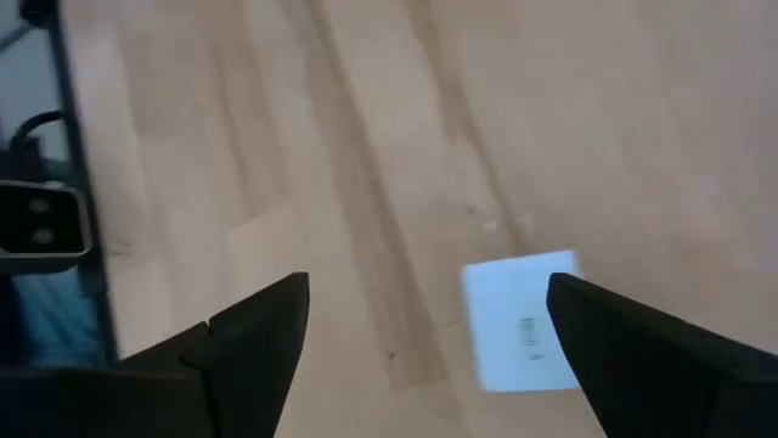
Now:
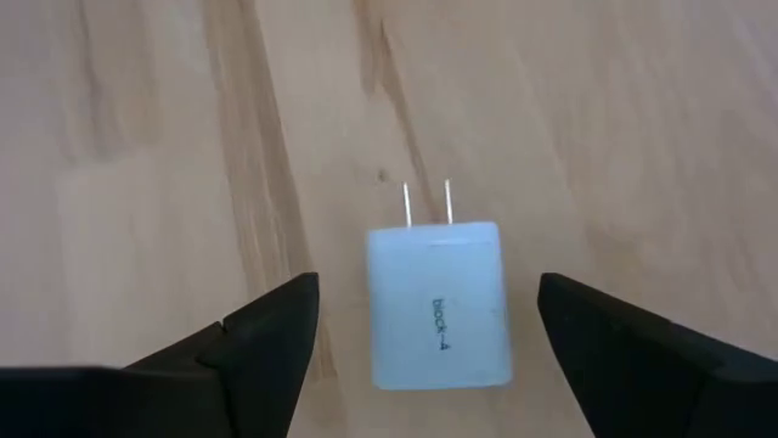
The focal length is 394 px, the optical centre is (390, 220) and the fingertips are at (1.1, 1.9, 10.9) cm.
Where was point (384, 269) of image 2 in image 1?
[478, 294]
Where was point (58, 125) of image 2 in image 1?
[219, 194]
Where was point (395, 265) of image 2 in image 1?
[488, 294]
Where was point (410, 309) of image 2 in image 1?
[503, 327]
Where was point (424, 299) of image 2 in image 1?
[514, 319]
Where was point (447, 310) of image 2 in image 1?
[537, 327]
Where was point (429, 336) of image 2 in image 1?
[523, 348]
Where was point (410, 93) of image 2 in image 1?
[486, 133]
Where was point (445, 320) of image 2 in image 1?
[536, 335]
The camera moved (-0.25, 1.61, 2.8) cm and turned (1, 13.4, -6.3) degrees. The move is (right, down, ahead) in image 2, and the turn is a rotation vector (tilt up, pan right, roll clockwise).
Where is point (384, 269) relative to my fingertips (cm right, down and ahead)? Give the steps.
Same point in image 1: (478, 294)
Lens distortion: small
Without the rotation = (478, 294) rotated by (-1, -13.4, 6.3) degrees = (376, 304)
Parallax in y = 304 - 269 = 35 px
Pixels from centre = 304 - 220 = 84 px
Depth = (focal length * move down - pixels from centre * move ahead) / parallax = (394 * 1.61 - 84 * 2.8) / 35 = (634.34 - 235.2) / 35 = 399.14 / 35 = 11.4 cm
Right of the camera = (x - centre x) * depth / focal length = (384 - 390) * 11.4 / 394 = -0.2 cm
Down from the camera = (y - centre y) * depth / focal length = (269 - 220) * 11.4 / 394 = 1.4 cm
Offset = (right, down, depth) - fingertips = (-0.2, 1.4, 11.4) - (1.1, 1.9, 10.9) = (-1.3, -0.5, 0.5) cm
Is that point where the fingertips would close? maybe
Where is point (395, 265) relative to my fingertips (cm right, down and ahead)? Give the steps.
Same point in image 1: (488, 294)
Lens distortion: small
Without the rotation = (488, 294) rotated by (-1, -13.4, 6.3) degrees = (385, 304)
Parallax in y = 304 - 265 = 39 px
Pixels from centre = 304 - 220 = 84 px
Depth = (focal length * move down - pixels from centre * move ahead) / parallax = (394 * 1.61 - 84 * 2.8) / 39 = (634.34 - 235.2) / 39 = 399.14 / 39 = 10.2 cm
Right of the camera = (x - centre x) * depth / focal length = (395 - 390) * 10.2 / 394 = 0.1 cm
Down from the camera = (y - centre y) * depth / focal length = (265 - 220) * 10.2 / 394 = 1.2 cm
Offset = (right, down, depth) - fingertips = (0.1, 1.2, 10.2) - (1.1, 1.9, 10.9) = (-1.0, -0.7, -0.7) cm
Is that point where the fingertips would close? yes
